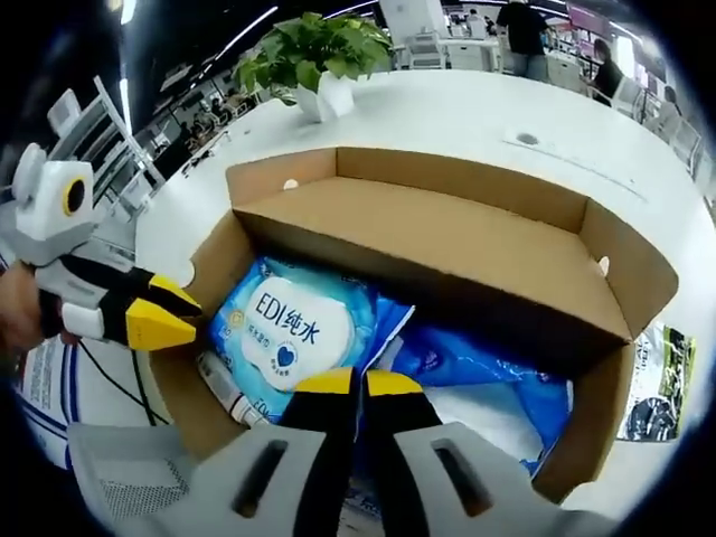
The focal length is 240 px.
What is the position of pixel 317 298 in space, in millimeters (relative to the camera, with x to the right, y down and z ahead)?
(-28, 23, 158)

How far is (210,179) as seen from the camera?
58.1cm

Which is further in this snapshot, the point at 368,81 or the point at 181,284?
the point at 368,81

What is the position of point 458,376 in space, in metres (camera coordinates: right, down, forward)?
(0.049, 0.055, 0.099)

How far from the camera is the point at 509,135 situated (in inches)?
11.11

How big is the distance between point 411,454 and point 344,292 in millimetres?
113

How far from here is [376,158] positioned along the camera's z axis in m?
0.25

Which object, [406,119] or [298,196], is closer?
[298,196]

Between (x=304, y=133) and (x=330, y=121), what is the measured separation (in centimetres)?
7.1

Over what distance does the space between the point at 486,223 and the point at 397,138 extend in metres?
0.27

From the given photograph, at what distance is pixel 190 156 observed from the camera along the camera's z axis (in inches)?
73.84

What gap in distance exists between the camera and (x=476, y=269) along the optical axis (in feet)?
0.31

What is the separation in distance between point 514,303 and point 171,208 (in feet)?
2.98

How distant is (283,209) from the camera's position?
0.17 m

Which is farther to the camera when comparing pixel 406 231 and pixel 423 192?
pixel 423 192

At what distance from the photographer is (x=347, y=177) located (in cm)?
28.3

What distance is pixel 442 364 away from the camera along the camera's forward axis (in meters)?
0.11

